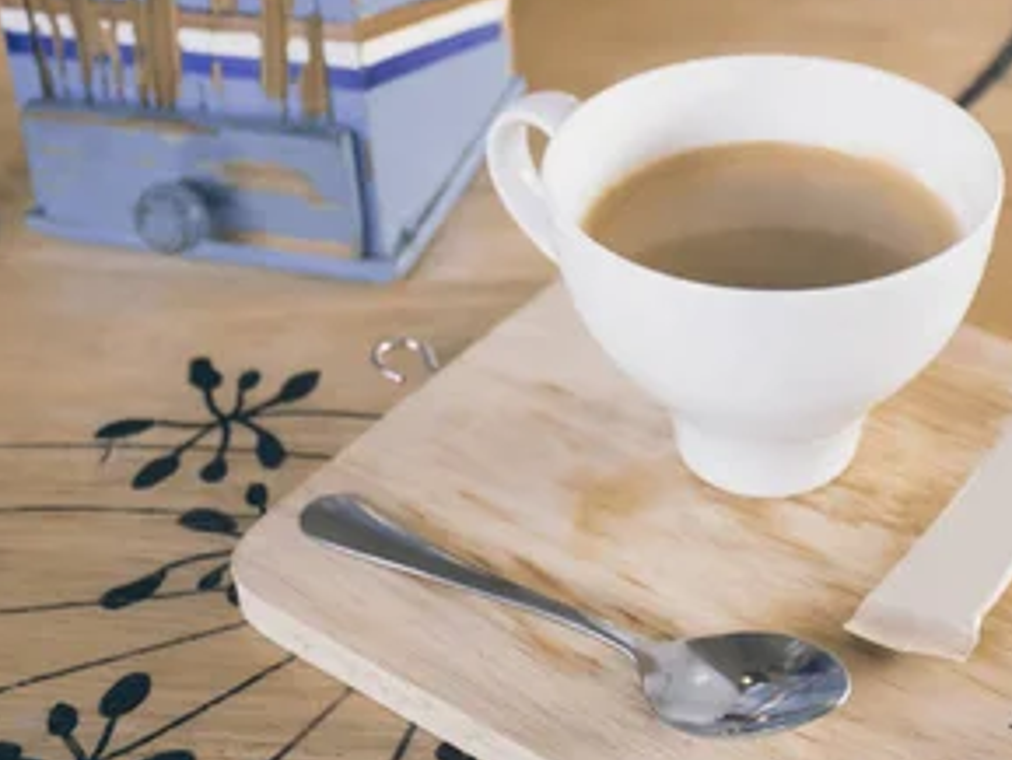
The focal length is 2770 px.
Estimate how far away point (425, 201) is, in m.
0.703
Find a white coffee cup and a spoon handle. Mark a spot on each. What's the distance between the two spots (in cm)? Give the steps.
White coffee cup: pixel (740, 337), depth ≈ 54.4 cm
Spoon handle: pixel (439, 565), depth ≈ 57.0 cm
Difference across the image ≈ 8.0 cm
Depth difference = 57.0 − 54.4 = 2.6 cm
Distance = √(difference across the image² + depth difference²) = √(8.0² + 2.6²) = 8.4 cm
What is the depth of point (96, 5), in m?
0.676
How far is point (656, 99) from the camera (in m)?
0.615
